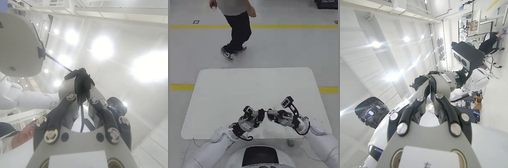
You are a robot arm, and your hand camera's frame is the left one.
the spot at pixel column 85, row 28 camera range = 4.52 m
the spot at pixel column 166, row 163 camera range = 3.76 m
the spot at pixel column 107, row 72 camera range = 4.47 m
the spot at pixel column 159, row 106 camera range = 3.87 m
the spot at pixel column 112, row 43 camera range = 4.14 m
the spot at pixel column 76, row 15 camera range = 4.56 m
